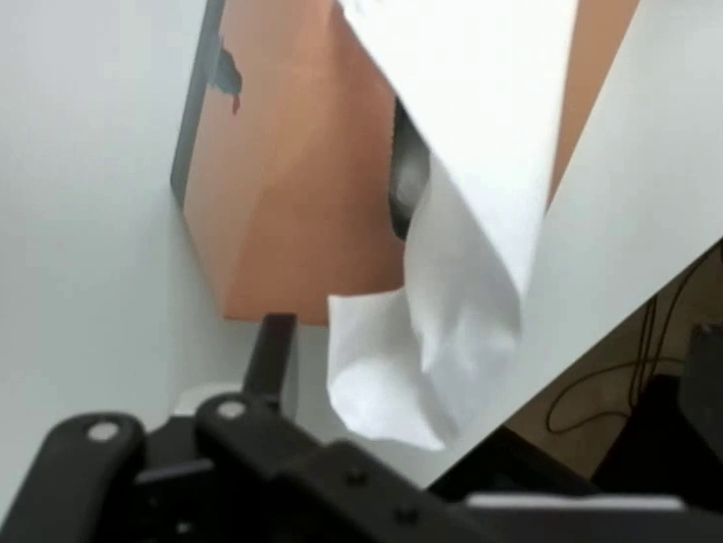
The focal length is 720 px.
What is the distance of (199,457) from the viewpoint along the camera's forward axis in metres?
0.112

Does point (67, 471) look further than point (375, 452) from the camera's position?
No

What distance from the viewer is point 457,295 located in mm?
158

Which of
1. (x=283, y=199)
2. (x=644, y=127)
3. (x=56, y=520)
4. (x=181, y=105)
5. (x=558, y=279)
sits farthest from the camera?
(x=558, y=279)

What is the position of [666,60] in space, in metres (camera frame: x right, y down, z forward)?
(0.176, -0.122, 0.416)

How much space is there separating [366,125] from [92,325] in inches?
8.09

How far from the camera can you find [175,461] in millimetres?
111

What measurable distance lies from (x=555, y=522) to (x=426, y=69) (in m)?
0.107

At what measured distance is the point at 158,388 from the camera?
1.291ft

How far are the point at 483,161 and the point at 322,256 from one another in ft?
0.332

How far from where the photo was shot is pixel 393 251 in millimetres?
254

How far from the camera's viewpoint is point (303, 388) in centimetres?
43.0

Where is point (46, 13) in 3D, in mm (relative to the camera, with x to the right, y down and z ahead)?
(-126, -104, 287)

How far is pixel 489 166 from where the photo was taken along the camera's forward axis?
152mm

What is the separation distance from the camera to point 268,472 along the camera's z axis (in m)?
0.097

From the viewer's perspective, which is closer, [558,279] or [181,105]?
[181,105]

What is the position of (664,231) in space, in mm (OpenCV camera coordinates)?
(203, -27, 482)

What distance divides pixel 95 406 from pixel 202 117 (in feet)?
0.595

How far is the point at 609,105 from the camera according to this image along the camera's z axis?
417mm

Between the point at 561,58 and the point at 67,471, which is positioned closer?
the point at 67,471

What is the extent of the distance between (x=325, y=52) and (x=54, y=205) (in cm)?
17.6

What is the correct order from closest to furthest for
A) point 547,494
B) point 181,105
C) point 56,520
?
point 56,520
point 181,105
point 547,494

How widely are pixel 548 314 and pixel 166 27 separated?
30.4 cm
